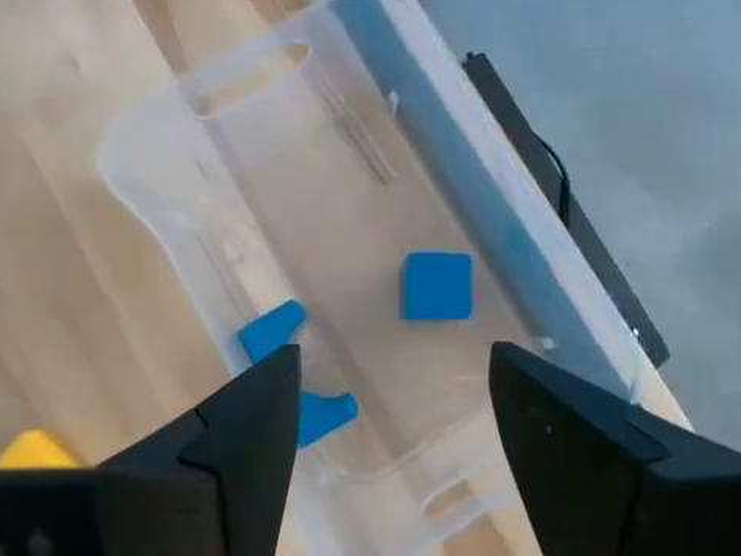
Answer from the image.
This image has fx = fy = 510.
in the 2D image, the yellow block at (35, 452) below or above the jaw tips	Below
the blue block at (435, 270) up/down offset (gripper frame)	Down: 22 millimetres
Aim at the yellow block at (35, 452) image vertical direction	Down
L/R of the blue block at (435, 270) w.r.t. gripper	Right
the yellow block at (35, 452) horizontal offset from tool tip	Left: 163 millimetres
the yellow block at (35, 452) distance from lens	238 millimetres
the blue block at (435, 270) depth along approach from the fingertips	122 millimetres
